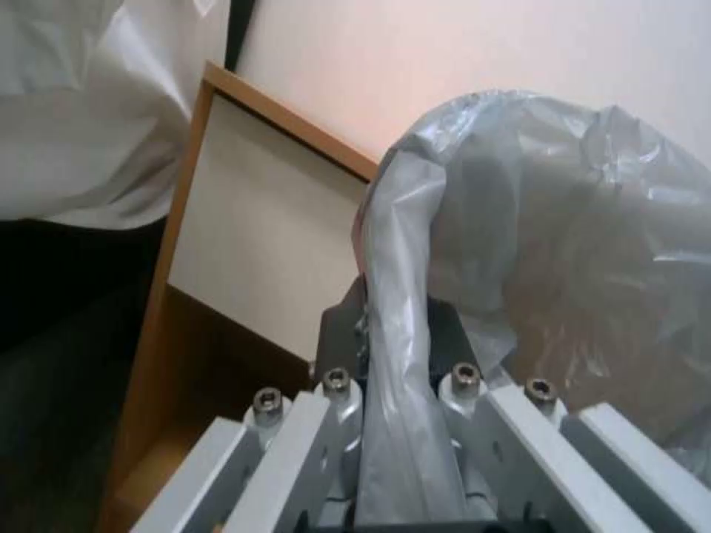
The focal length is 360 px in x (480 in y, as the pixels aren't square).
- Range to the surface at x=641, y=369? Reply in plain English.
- Estimated at 16.0 centimeters.
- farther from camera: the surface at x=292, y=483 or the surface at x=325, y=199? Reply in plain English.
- The more distant is the surface at x=325, y=199.
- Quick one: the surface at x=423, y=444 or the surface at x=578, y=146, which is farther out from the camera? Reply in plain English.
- Looks like the surface at x=578, y=146.
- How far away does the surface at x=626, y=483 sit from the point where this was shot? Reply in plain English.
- Depth: 7.2 centimeters.
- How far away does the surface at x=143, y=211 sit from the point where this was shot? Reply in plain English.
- It's 38.4 centimeters away.
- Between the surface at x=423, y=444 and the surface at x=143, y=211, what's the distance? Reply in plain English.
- Best guess: 39.3 centimeters.
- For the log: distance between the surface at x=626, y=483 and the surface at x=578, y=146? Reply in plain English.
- ~10.1 centimeters
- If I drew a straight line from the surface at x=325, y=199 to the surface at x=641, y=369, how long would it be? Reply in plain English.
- That's roughly 24.9 centimeters.
